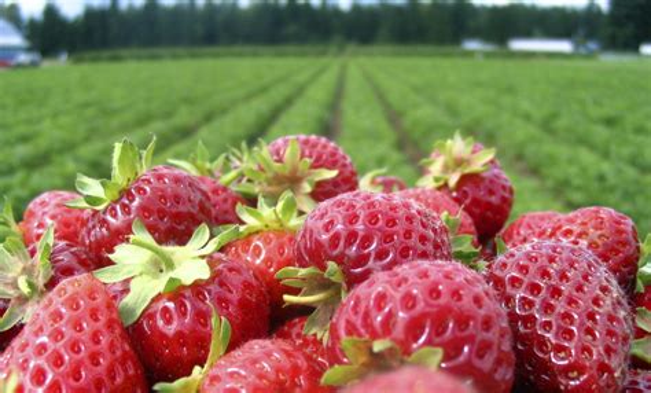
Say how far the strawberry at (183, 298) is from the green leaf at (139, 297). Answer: Around 0.9 cm.
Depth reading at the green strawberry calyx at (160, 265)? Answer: Its depth is about 23.9 cm.
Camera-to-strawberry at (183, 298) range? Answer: 23.4 cm or so.
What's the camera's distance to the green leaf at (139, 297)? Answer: Looks like 23.3 cm.
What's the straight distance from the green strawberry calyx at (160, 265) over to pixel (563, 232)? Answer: It comes to 9.9 cm.
